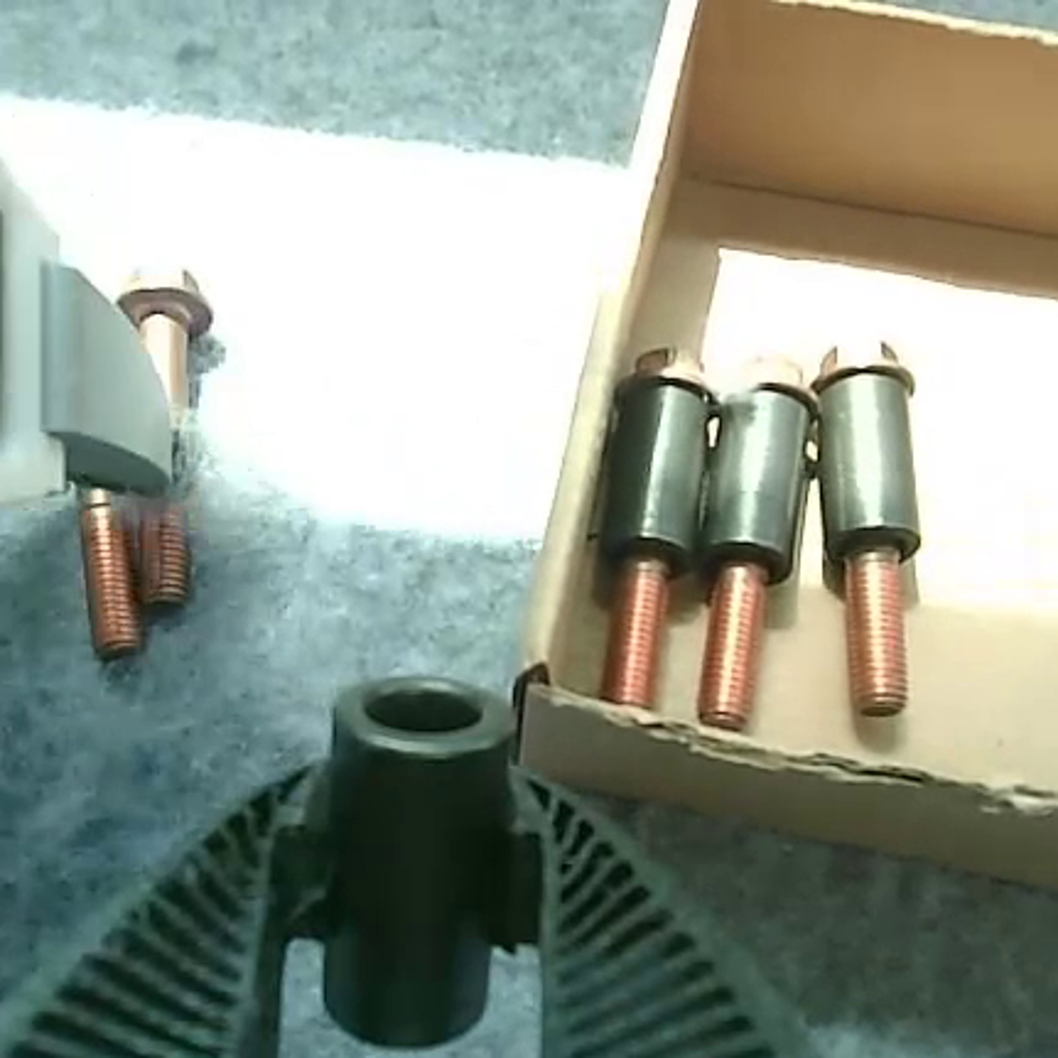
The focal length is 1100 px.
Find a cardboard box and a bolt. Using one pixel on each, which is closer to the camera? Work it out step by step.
Cardboard box: at (988, 197), depth ≈ 24.6 cm
Bolt: at (862, 386), depth ≈ 21.3 cm
Compare the depths: 21.3 < 24.6
Closer: bolt
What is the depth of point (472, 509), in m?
0.22
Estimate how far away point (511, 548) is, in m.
0.22
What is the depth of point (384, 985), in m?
0.12
